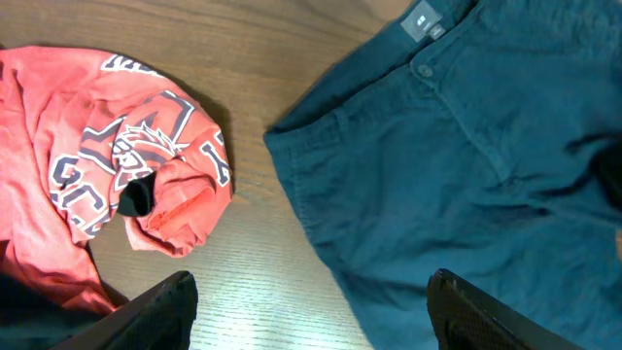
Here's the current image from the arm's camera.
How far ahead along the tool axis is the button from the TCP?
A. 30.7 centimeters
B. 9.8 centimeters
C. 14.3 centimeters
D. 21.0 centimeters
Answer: A.
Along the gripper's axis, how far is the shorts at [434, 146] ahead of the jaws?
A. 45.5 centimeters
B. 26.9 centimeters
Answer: B.
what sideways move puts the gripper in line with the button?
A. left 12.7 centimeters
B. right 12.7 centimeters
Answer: B.
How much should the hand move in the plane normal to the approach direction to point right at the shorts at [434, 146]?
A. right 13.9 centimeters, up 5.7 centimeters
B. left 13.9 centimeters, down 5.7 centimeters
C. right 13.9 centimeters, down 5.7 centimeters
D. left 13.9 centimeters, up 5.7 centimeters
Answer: C.
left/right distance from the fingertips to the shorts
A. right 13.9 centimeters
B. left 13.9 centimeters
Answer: A.
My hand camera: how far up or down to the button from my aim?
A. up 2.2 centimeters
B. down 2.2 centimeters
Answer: A.
